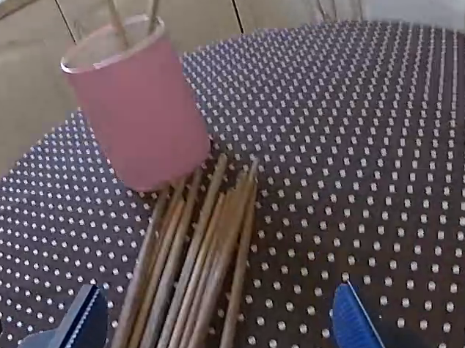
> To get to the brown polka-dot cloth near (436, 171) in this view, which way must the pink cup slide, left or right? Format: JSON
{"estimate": "right"}
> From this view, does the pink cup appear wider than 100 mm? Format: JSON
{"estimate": false}
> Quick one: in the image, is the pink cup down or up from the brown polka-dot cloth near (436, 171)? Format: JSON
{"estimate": "up"}
